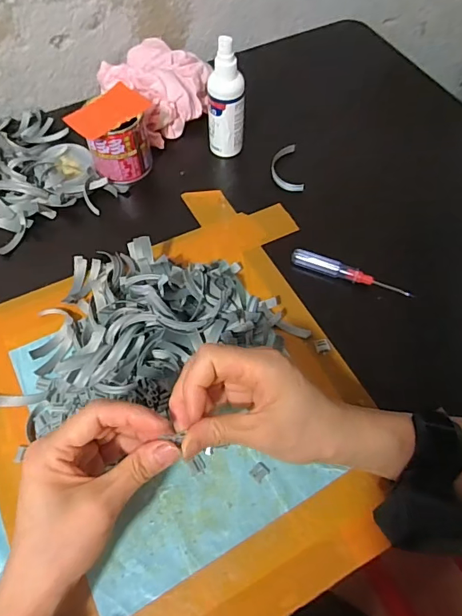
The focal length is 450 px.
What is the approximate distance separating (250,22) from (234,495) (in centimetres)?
60.9

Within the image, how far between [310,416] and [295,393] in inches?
0.71

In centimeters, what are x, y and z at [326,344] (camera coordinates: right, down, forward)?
(8.8, 3.4, 41.4)

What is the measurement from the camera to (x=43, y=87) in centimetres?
55.7

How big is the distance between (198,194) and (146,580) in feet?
1.221

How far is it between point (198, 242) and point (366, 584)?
2.658ft

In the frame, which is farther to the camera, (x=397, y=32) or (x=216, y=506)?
(x=397, y=32)

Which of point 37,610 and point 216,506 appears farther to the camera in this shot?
point 216,506

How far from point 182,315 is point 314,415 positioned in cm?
15.4

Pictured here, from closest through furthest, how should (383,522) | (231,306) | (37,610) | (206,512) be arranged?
(37,610)
(383,522)
(206,512)
(231,306)

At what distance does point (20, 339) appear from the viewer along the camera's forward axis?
0.415 m

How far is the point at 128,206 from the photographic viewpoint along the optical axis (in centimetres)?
55.1

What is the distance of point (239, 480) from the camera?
13.96 inches

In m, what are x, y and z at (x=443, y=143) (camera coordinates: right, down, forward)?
(0.312, -0.242, 0.658)

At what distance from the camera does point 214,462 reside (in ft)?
1.187

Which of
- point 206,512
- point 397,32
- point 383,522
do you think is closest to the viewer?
point 383,522

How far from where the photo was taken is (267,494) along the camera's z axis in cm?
35.0

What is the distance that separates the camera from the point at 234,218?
1.600ft

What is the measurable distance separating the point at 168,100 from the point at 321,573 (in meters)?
0.500

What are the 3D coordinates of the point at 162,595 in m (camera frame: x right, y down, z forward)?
(-0.048, 0.203, 0.315)

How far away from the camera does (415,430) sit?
31.1 centimetres

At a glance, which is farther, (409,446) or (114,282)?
(114,282)

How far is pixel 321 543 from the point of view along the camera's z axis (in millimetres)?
333
